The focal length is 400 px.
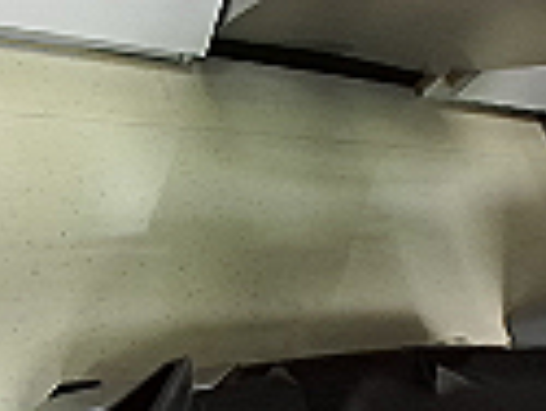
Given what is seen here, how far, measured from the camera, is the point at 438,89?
3.665 feet

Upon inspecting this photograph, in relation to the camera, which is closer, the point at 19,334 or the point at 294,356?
the point at 19,334

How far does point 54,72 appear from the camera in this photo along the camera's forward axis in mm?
720

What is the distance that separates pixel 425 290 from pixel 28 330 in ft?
2.439

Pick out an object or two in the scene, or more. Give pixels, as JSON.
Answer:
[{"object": "white panel", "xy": [80, 24]}]

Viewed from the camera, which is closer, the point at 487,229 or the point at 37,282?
the point at 37,282

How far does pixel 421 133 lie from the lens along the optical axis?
1.077 m

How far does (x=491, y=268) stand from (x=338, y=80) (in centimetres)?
58.8

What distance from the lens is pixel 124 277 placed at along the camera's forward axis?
630 millimetres

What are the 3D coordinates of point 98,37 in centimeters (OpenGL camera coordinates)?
(-30.5, 29.4, -67.2)

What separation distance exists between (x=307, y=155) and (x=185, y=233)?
0.339m

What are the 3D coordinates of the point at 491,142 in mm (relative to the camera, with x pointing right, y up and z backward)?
(627, 183, -1183)

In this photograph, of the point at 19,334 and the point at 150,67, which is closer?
the point at 19,334

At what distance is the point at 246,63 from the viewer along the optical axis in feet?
3.033

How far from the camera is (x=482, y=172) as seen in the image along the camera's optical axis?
3.647 feet

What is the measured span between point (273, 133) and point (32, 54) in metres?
0.491

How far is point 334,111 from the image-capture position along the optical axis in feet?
3.204

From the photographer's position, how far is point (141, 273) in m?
0.645
